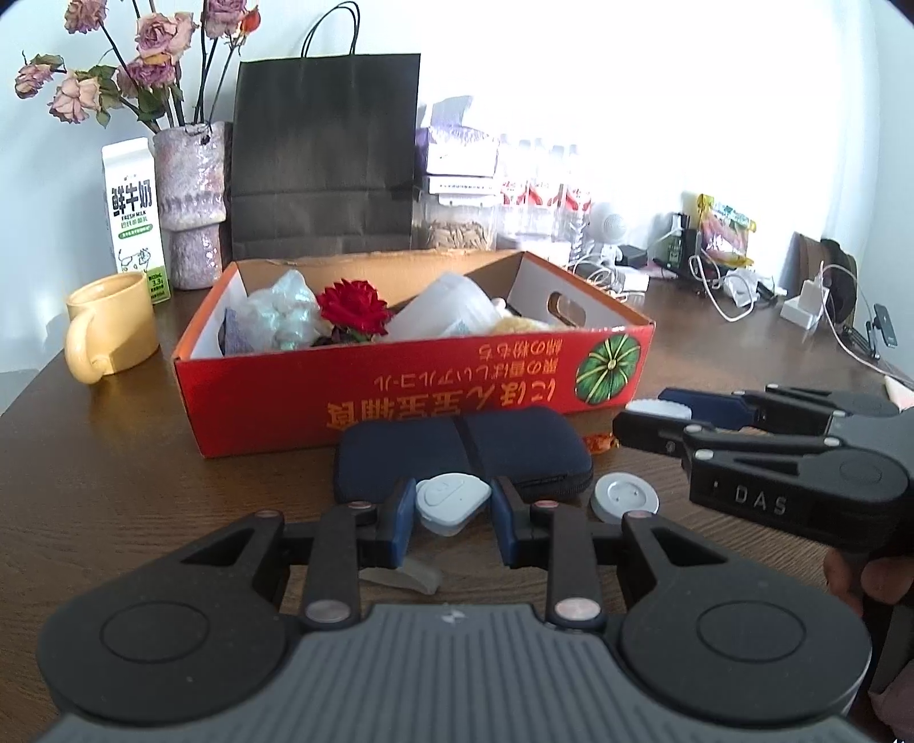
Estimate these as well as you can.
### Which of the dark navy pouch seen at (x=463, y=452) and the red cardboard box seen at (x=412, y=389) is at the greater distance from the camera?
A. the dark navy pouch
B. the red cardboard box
B

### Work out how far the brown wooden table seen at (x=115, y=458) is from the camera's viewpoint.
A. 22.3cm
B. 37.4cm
A

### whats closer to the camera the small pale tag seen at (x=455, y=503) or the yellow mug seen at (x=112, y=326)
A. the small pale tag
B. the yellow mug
A

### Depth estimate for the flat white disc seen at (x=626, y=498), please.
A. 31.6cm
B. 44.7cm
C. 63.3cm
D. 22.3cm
D

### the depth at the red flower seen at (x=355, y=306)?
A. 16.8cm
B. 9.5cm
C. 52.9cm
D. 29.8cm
D

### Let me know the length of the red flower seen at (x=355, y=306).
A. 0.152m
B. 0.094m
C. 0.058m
C

